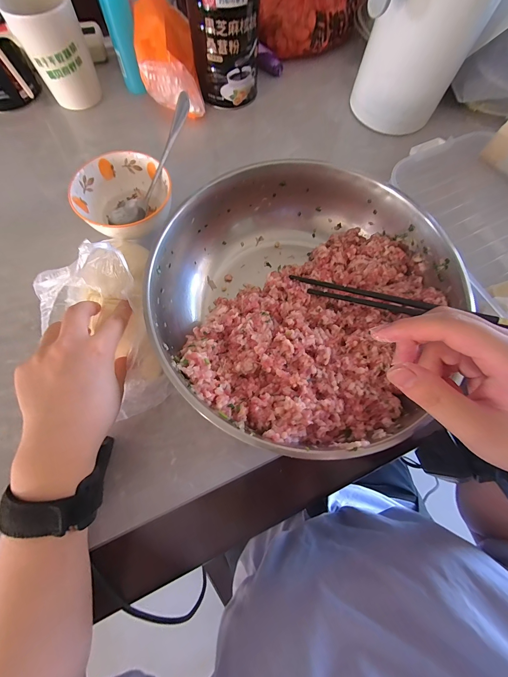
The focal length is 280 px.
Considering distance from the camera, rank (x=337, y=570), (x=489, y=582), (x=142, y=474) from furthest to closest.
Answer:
(x=142, y=474) → (x=337, y=570) → (x=489, y=582)

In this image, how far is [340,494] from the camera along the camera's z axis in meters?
0.449

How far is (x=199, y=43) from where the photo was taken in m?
0.400

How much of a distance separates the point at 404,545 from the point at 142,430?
0.849 ft

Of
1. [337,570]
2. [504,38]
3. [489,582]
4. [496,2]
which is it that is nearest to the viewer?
[489,582]

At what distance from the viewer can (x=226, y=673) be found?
8.22 inches

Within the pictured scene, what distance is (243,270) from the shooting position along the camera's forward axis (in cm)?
35.9

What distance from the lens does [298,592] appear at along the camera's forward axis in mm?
224

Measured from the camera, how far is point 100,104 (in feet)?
1.529

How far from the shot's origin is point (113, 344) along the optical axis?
0.756 ft

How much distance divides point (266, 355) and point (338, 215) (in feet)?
0.720

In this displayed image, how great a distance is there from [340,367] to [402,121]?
0.413 m

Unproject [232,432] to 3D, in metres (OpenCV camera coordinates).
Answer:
(-0.017, 0.073, 0.219)

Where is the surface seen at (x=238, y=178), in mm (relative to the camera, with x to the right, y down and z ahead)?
(-17, -180, 315)

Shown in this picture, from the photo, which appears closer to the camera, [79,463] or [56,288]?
[79,463]

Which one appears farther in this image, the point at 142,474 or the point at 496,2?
the point at 496,2

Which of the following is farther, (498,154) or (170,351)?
(498,154)

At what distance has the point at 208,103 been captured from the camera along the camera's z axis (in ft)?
1.497

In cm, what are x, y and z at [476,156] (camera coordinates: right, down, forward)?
(35.0, -28.5, 43.9)

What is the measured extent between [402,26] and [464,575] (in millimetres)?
577

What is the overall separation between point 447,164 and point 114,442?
66.5 centimetres

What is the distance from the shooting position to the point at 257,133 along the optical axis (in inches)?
17.74

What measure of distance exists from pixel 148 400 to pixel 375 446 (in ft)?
0.754
